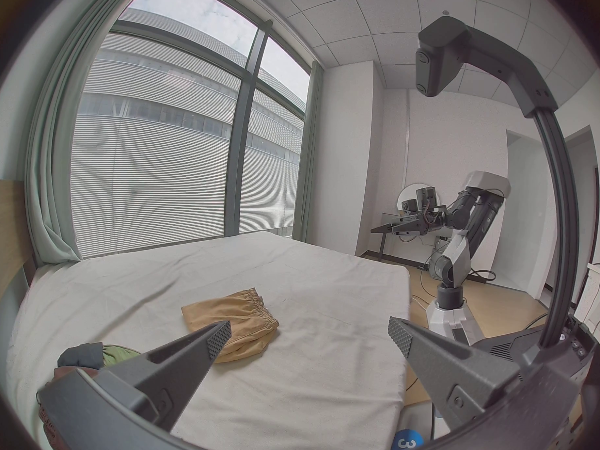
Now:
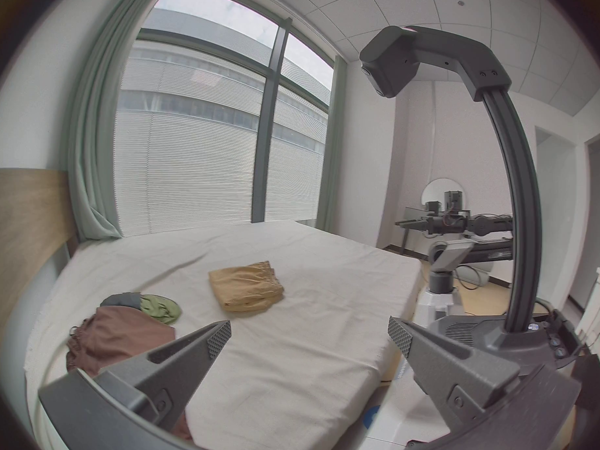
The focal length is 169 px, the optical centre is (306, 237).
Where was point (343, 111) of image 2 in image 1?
[319, 118]
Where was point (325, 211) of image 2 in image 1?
[302, 221]
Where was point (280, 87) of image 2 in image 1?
[256, 91]
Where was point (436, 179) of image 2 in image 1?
[411, 184]
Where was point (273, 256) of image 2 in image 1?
[256, 278]
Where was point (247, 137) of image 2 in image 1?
[218, 145]
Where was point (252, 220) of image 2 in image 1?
[225, 234]
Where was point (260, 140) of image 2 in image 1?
[233, 148]
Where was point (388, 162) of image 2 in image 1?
[365, 169]
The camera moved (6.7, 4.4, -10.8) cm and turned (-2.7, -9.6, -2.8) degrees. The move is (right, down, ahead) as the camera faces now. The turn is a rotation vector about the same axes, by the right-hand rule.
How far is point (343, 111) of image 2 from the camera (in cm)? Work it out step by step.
Same point in image 1: (319, 118)
Lens distortion: too large to triangulate
Depth by eye ≈ 201.9 cm
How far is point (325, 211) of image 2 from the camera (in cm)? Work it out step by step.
Same point in image 1: (302, 221)
Lens distortion: small
With the camera's turn undone = (302, 221) rotated by (2.7, 9.6, 2.8) degrees = (332, 213)
Parallax in x = 332 − 325 = 7 px, too small to triangulate
Depth by eye ≈ 234.9 cm
